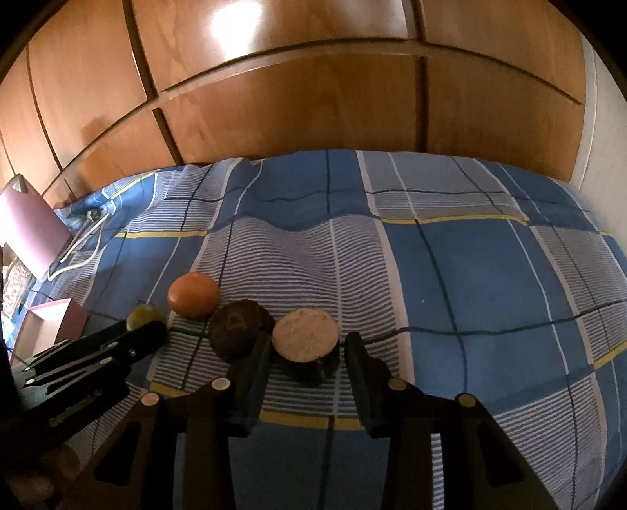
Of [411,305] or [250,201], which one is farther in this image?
[250,201]

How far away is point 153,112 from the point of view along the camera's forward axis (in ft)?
0.857

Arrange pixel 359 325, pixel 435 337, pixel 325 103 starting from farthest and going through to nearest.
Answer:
pixel 325 103, pixel 359 325, pixel 435 337

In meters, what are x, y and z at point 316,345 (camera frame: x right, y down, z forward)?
(0.004, 0.034, 0.111)

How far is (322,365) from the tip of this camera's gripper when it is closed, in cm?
2.2

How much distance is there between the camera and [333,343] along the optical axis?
110 millimetres

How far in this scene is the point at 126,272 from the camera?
0.213 m

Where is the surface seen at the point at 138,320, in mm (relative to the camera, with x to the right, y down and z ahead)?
(-120, 33, 137)

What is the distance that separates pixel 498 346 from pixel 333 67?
0.334 metres

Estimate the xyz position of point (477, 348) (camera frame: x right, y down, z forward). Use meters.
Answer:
(0.097, 0.042, 0.107)

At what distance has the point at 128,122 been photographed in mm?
265

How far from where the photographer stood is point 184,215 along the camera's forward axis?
0.240 m

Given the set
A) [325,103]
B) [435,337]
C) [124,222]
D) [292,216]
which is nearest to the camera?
[435,337]

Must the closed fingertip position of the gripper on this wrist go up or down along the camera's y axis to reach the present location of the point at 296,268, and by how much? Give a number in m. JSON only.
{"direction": "up", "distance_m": 0.041}

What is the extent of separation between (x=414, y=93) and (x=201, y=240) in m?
0.320

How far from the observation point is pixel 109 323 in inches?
6.78

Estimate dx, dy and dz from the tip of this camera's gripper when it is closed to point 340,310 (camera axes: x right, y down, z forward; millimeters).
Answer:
(19, -14, 17)

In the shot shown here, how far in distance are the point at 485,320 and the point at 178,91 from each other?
44.2cm

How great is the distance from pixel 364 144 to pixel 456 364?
30.3cm

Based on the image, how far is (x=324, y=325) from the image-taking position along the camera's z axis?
11.7 cm

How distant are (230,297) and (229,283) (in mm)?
13

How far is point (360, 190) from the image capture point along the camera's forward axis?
0.225 meters

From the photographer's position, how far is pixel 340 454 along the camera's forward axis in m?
0.092

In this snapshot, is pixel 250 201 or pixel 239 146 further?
pixel 239 146

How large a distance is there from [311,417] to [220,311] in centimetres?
8.1

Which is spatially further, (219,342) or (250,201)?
(250,201)

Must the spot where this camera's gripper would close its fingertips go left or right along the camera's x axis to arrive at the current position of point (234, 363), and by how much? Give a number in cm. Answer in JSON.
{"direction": "left", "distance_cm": 3.1}
